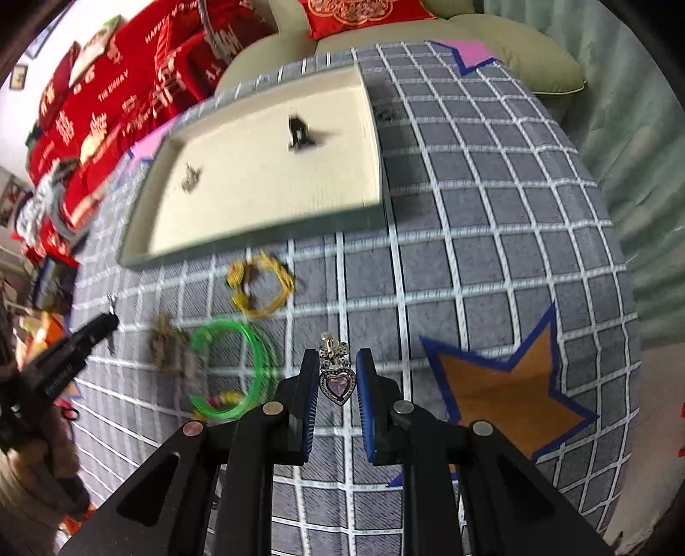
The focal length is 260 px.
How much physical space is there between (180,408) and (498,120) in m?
0.415

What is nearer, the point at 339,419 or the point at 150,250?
the point at 339,419

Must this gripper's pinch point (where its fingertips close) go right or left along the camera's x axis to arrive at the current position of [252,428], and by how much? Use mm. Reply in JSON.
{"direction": "left", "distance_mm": 24}

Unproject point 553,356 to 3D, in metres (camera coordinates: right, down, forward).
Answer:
(0.151, 0.044, 0.132)

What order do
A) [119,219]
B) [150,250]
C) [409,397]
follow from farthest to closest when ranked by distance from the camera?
[119,219] → [150,250] → [409,397]

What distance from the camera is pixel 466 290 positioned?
0.160 meters

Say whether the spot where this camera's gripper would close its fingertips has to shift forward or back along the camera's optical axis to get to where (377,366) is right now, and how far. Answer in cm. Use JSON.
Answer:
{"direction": "forward", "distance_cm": 3.4}

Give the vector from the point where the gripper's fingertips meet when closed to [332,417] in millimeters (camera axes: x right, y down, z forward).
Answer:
(-3, 46, 32)

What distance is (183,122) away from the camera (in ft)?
1.114

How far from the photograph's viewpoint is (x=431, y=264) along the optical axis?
0.559 ft

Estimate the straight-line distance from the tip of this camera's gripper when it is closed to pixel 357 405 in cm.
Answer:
5.0

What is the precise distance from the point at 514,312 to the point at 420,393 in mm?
84

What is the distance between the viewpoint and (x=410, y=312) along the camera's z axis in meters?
0.166

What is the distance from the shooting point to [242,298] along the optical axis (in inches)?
7.61

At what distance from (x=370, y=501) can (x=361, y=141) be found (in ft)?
0.950

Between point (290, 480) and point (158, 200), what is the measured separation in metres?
0.347

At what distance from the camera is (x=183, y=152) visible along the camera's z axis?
0.292 metres

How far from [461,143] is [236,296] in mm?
234

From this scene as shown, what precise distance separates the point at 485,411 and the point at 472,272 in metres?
0.093

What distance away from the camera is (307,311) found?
184 millimetres

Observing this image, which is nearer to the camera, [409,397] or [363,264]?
[409,397]

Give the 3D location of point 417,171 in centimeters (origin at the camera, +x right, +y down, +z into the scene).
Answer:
(6.6, -9.8, 19.1)

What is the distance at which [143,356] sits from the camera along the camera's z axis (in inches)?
8.63

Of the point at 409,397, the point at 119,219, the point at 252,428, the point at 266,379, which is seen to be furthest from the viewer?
the point at 119,219

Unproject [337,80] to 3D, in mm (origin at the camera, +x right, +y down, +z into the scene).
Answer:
(2, -244, 230)

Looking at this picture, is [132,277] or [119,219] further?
[119,219]

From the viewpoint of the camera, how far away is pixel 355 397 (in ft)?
0.526
